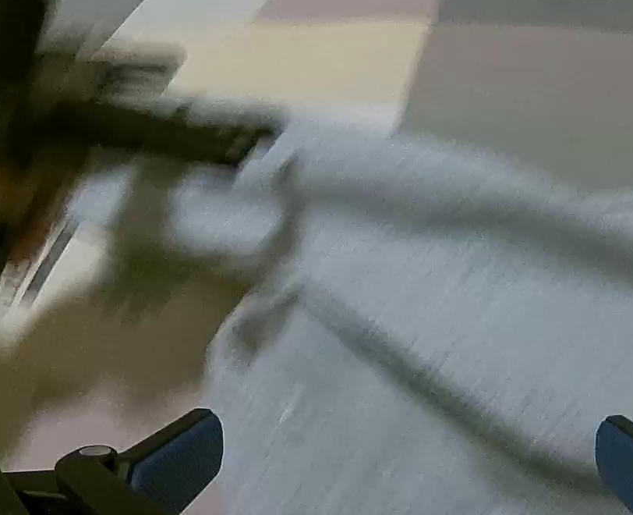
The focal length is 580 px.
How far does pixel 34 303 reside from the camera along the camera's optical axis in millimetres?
348

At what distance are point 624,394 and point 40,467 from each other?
29.3 centimetres

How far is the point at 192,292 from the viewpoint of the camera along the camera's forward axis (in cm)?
32.4

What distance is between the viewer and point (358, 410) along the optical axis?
25.7 centimetres

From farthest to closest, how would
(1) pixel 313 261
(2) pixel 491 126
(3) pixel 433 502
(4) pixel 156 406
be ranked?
(2) pixel 491 126, (1) pixel 313 261, (4) pixel 156 406, (3) pixel 433 502

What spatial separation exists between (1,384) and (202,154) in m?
0.20

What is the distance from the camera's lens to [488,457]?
22.8 centimetres

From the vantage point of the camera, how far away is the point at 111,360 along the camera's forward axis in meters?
0.31

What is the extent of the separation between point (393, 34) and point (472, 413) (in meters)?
0.33

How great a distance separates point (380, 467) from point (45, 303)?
236 millimetres

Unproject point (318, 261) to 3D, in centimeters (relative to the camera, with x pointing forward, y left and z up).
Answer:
(31.7, -0.1, -0.2)

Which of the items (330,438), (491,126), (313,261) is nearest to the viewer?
(330,438)

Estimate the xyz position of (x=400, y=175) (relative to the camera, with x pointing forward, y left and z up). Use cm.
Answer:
(29.4, -4.2, 4.2)

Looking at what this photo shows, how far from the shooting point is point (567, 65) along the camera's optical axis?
386mm

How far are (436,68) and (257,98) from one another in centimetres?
13.4

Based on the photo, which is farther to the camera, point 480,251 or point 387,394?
point 480,251

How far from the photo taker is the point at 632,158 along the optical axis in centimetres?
31.7

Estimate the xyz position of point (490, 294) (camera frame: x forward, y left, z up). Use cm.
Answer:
(27.8, -8.5, -1.8)

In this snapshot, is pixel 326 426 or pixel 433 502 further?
pixel 326 426

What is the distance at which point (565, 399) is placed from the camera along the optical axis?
0.23 meters

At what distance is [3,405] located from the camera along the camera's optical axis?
30.3cm

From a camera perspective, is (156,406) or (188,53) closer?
(156,406)

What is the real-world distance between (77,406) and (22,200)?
0.381ft
